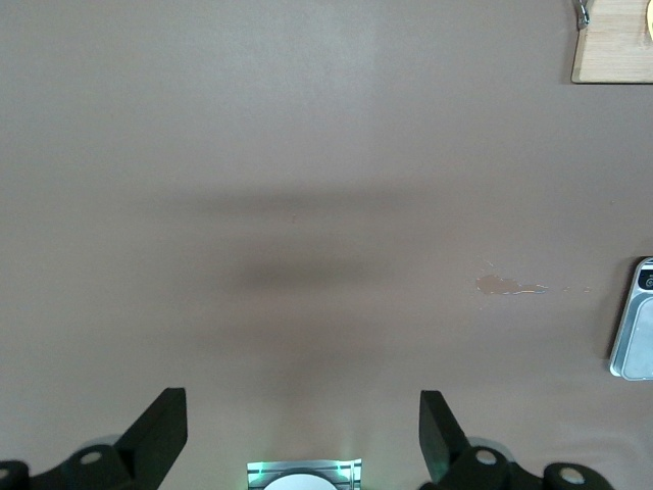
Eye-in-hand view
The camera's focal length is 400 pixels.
does the camera sit more than 30 centimeters from the spot at pixel <52, 411>
True or false?
true
Judging from the image, how far is the spot at pixel <52, 411> from the spot at pixel <238, 282>? Reply in plain English.
A string stretched from the spot at pixel <52, 411> to the spot at pixel <238, 282> would measure 36.9 centimeters.
What's the depth to the spot at pixel <347, 196>? Reply in plain English.
Measured from the camera, the spot at pixel <347, 196> is 52.6 centimeters away.
